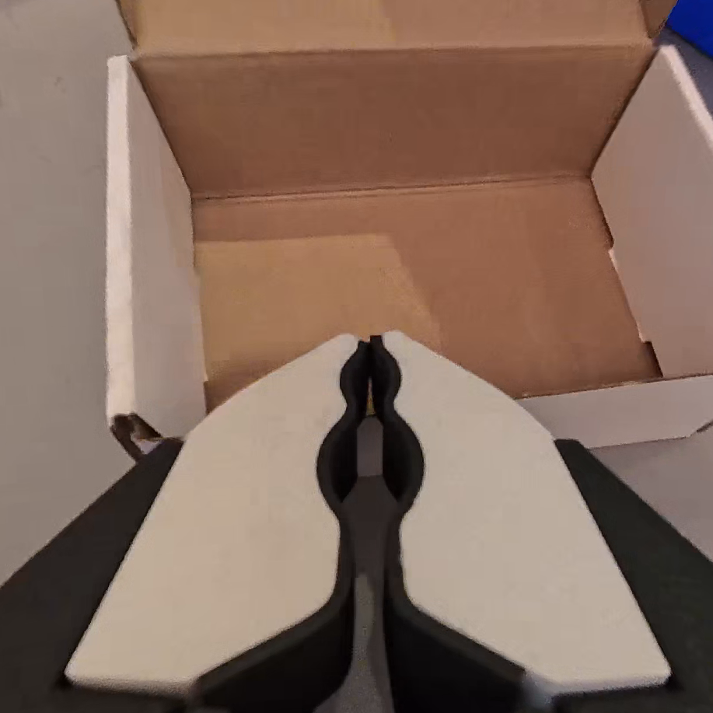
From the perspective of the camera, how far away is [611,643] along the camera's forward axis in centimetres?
6.4

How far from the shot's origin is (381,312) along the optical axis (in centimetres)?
19.9

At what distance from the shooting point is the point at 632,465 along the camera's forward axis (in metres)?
0.18

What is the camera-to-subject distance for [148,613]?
69 millimetres

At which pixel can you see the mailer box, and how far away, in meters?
(698,224), 0.172 meters

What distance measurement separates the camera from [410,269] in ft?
0.68

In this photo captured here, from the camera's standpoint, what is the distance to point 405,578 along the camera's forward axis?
72 millimetres

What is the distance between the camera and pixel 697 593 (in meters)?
0.07

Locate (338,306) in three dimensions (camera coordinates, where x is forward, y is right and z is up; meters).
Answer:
(0.199, -0.004, 0.015)

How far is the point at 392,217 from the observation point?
0.22m
